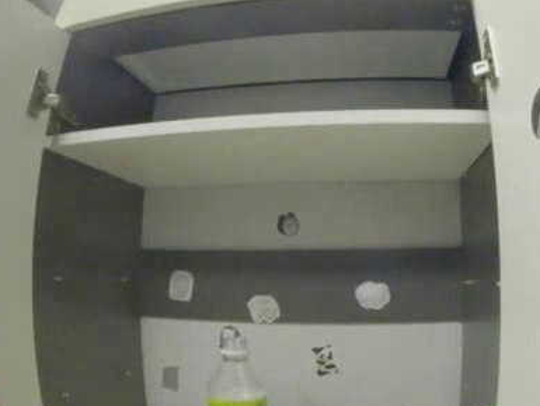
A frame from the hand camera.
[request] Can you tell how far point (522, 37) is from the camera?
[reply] 26.8 centimeters
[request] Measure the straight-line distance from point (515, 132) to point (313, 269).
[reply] 41.4 centimeters
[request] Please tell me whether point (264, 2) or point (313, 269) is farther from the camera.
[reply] point (313, 269)
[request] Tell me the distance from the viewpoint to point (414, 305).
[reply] 61.3 centimeters
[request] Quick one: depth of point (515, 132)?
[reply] 30.2 centimeters
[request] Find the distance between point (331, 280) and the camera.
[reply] 64.8 centimeters
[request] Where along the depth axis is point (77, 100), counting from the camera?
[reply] 51.5 centimeters
